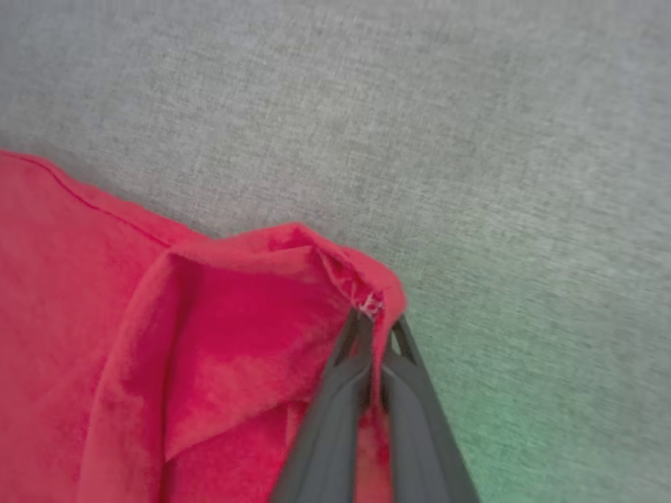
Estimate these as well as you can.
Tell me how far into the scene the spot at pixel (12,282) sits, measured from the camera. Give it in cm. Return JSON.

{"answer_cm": 12.2}

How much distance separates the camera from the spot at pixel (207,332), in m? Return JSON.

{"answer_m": 0.110}

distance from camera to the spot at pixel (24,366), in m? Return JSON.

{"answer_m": 0.120}

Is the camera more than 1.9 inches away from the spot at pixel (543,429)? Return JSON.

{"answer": true}

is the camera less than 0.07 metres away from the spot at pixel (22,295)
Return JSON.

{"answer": false}

